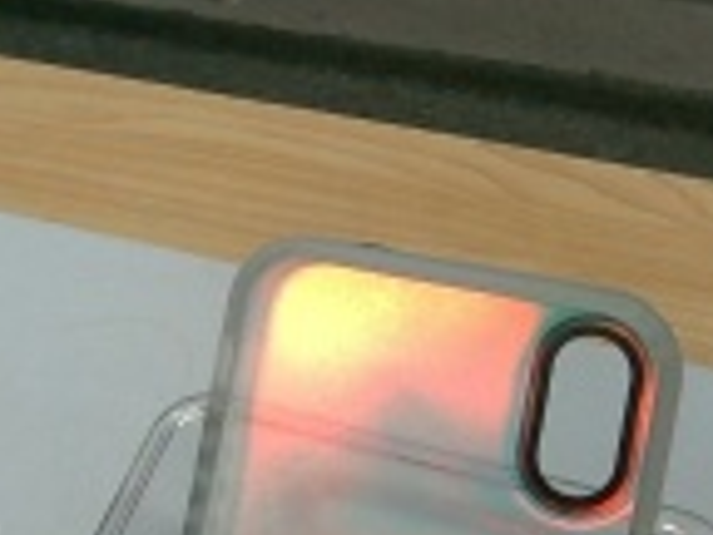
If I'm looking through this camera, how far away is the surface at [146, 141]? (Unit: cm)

38.4cm

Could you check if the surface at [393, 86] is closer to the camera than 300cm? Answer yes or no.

yes

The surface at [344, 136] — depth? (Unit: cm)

38.2cm

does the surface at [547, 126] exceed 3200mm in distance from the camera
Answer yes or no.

no

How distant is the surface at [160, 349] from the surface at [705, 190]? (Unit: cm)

18.7cm

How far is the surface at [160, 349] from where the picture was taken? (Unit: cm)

29.1cm

